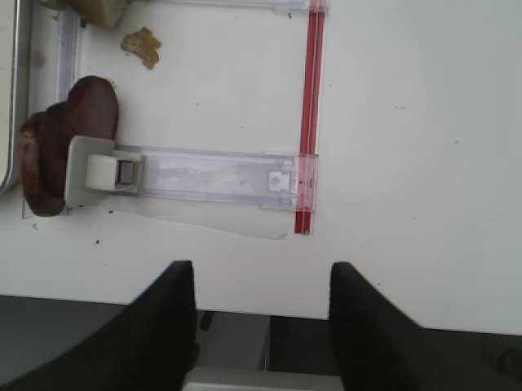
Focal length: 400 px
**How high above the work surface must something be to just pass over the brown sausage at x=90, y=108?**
The top of the brown sausage at x=90, y=108 is 0.059 m above the work surface.

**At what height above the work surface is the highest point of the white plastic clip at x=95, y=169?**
Measured up from the work surface, the highest point of the white plastic clip at x=95, y=169 is at 0.061 m.

